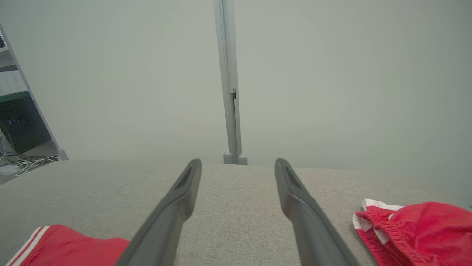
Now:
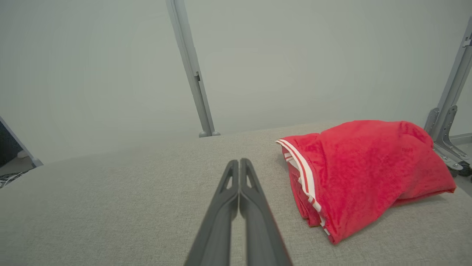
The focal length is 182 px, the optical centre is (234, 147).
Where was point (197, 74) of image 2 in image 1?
[234, 91]
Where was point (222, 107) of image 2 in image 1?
[255, 130]
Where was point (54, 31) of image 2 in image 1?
[99, 30]
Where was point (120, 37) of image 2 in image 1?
[162, 43]
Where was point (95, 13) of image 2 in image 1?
[141, 17]
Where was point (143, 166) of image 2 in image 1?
[154, 194]
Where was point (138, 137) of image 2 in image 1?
[161, 146]
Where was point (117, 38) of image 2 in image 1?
[158, 44]
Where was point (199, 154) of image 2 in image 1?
[222, 192]
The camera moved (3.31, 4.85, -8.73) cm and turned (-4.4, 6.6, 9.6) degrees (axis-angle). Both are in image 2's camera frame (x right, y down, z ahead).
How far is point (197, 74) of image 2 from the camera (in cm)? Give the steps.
Same point in image 1: (234, 91)
Lens distortion: small
With the camera's turn undone = (234, 91) rotated by (4.4, -6.6, -9.6) degrees = (202, 77)
Shift in x = 202 − 197 = 5 px, too small to triangulate
Estimated depth ≈ 72.2 cm
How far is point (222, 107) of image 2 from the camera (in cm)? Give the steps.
Same point in image 1: (255, 130)
Lens distortion: small
With the camera's turn undone = (255, 130) rotated by (4.4, -6.6, -9.6) degrees = (230, 114)
Shift in x = 230 − 222 = 8 px, too small to triangulate
Estimated depth ≈ 78.1 cm
